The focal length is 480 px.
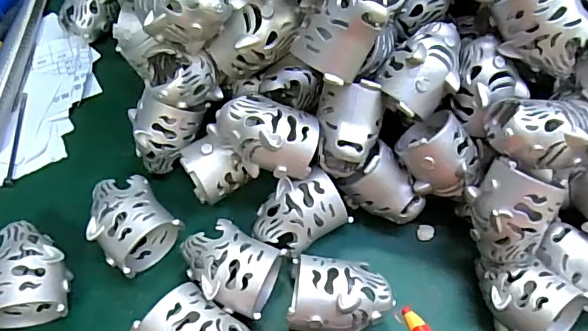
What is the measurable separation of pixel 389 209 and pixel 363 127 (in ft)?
0.170

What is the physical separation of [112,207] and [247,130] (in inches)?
3.36

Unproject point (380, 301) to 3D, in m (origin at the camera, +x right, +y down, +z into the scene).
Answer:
(0.045, 0.071, 0.250)

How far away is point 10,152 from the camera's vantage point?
318 mm

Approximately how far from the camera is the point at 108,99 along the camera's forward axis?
1.154 ft

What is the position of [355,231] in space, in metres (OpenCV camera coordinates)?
(0.039, 0.041, 0.299)

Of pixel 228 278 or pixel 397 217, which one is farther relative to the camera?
pixel 397 217

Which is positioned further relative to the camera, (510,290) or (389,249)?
(389,249)

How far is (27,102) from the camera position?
339 mm

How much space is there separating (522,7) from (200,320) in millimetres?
225

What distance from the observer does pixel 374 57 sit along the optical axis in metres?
0.269

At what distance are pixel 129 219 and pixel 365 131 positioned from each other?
0.447 ft

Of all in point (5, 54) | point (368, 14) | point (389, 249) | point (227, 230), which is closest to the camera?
point (368, 14)

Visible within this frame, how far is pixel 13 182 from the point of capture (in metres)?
0.306

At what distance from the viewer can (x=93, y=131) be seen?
337 mm

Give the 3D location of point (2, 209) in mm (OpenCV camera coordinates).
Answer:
(-180, 27, 294)

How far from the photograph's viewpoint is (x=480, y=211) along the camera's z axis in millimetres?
254

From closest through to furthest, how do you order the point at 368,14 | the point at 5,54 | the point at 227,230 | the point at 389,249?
the point at 368,14 < the point at 227,230 < the point at 389,249 < the point at 5,54

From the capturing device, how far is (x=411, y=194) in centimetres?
27.5

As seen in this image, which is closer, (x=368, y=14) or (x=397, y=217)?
(x=368, y=14)

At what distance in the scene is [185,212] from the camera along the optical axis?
0.302 meters

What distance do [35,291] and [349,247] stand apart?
17.3 cm

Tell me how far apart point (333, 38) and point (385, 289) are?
133 mm
